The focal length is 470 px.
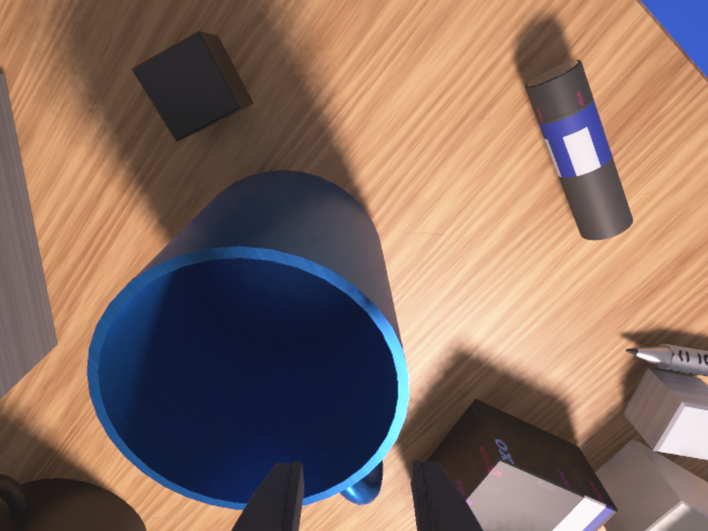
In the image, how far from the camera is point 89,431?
0.25 metres

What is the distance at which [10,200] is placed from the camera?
0.633ft

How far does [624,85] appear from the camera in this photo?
0.19 meters

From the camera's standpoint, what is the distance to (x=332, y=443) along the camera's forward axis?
16.4 centimetres

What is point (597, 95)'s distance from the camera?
0.19 metres

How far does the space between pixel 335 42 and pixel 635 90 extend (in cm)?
12.3

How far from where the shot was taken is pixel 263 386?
20.1 cm

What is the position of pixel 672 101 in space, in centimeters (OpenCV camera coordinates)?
(13.1, -6.8, 19.5)

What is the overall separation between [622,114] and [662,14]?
738mm

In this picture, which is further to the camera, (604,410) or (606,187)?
(604,410)

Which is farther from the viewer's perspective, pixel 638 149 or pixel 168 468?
pixel 638 149

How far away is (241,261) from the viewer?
0.703 feet

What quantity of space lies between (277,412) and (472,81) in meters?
0.15

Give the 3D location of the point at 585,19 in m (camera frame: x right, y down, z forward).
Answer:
(0.089, -0.095, 0.183)

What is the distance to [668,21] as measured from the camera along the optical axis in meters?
0.75

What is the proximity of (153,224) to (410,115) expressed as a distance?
122mm

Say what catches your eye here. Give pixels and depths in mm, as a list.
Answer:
- box (521, 475): 215 mm
- mug (257, 349): 225 mm
- battery (580, 151): 182 mm
- block (672, 413): 223 mm
- cube (193, 84): 164 mm

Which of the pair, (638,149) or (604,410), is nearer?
(638,149)
